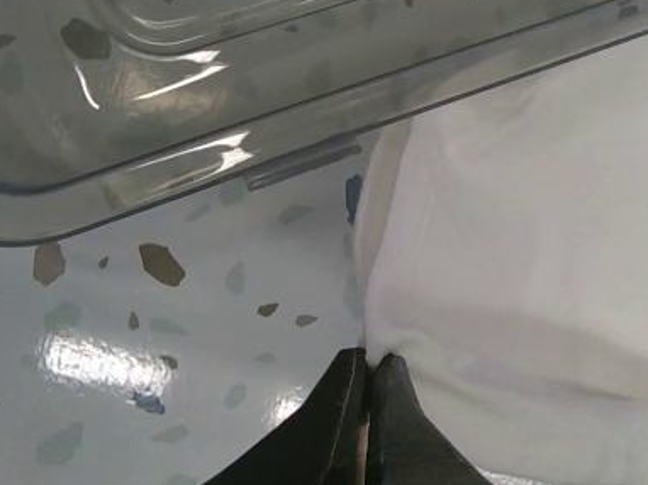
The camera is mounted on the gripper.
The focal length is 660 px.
Operator: How far away from the viewer does the surface at x=275, y=284 sit? A rough figure will do. Answer in a sentence.
Robot: Along the camera's viewing axis, the surface at x=275, y=284 is 28 cm out.
Operator: How far away from the viewer does the surface at x=9, y=479 sit? A rough figure will do. Answer in a sentence.
Robot: Along the camera's viewing axis, the surface at x=9, y=479 is 28 cm out.
Operator: How far away from the viewer does the surface at x=494, y=36 sit? A rough figure will do. Answer in a sentence.
Robot: Along the camera's viewing axis, the surface at x=494, y=36 is 29 cm out.
